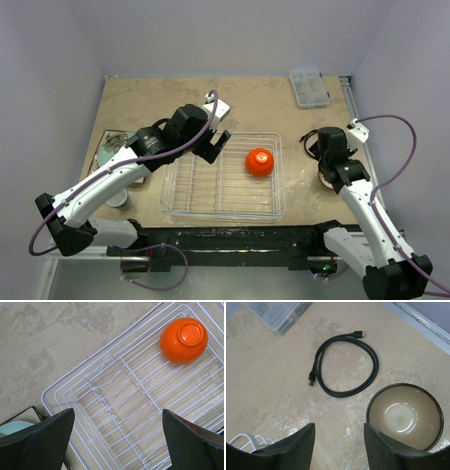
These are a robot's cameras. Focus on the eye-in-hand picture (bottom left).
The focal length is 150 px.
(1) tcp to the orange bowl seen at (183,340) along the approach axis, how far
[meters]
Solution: About 0.204 meters.
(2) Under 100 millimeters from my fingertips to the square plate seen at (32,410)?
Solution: no
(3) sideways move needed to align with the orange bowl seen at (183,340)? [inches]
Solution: Around 5.1 inches right.
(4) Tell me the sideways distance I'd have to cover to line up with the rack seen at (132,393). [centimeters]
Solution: Best guess: 2.7 centimeters right.
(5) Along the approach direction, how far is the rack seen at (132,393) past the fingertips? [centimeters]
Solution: 18.0 centimeters along the approach axis.
